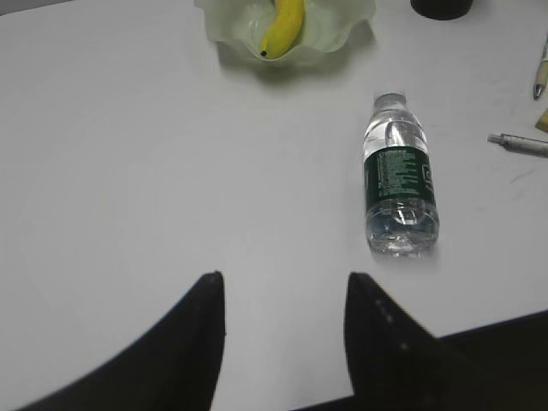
<question>To place the bottle at (402, 222) at the yellow eraser at (543, 123), which direction across the image would it travel, left or right? Answer in JSON.</question>
<answer>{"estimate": "right"}</answer>
<question>Answer up or down. In the frame, which way is the bottle at (402, 222) from the yellow eraser at (543, 123)? Answer in JSON.</question>
<answer>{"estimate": "down"}</answer>
